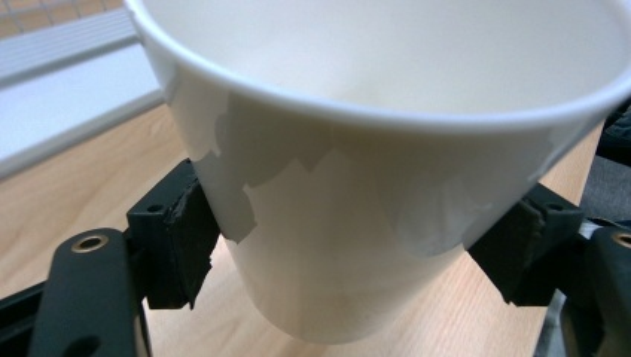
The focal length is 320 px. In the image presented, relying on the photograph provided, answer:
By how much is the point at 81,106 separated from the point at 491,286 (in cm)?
31.0

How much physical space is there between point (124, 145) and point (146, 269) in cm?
19.9

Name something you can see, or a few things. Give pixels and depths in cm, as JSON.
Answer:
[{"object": "open white paper cup", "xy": [372, 185], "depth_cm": 4.4}]

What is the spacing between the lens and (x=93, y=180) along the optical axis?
21.3 centimetres

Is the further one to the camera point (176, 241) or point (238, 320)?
point (238, 320)

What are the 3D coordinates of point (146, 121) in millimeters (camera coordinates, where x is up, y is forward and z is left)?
(46, 255, 134)

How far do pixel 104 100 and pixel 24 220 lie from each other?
10.5 centimetres

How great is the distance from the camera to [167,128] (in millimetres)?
251

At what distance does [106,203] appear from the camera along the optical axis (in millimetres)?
202

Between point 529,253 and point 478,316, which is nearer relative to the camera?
point 529,253

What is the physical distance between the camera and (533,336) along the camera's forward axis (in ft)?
0.566

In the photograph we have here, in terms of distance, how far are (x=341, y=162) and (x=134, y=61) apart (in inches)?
12.26

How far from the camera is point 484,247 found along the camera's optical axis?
8.6 cm

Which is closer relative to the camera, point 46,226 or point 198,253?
point 198,253

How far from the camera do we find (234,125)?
0.140ft

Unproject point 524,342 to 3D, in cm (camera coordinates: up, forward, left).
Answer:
(-8.7, 17.1, -11.1)

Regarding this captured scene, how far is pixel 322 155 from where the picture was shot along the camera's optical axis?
0.041m

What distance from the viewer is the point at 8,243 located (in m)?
0.180
